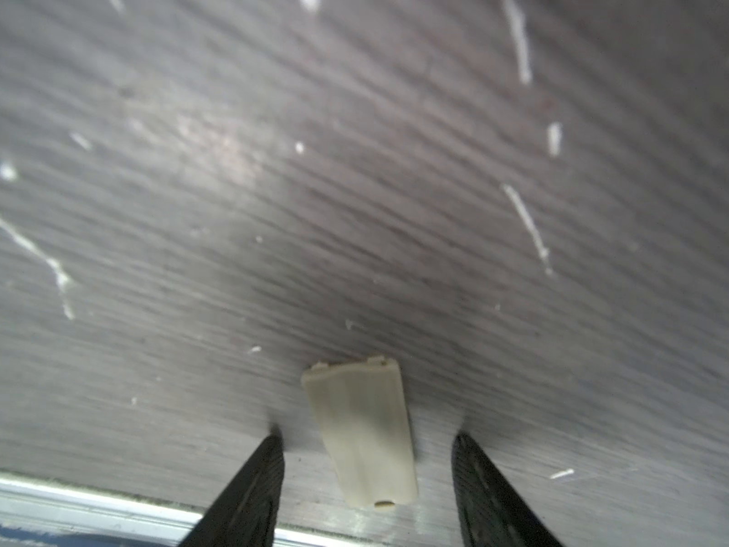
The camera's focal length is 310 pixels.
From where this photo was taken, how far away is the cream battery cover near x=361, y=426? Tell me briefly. 81mm, roughly.
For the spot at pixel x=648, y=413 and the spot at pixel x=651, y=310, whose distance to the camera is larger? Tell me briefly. The spot at pixel x=648, y=413, it's more distant.
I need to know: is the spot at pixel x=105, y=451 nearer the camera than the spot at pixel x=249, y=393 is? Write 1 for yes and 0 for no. 0
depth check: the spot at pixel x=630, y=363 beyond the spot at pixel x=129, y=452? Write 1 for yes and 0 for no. 0
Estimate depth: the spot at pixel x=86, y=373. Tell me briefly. It's roughly 79mm from the lens.
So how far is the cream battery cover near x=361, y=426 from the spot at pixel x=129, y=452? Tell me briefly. They're about 83mm apart.
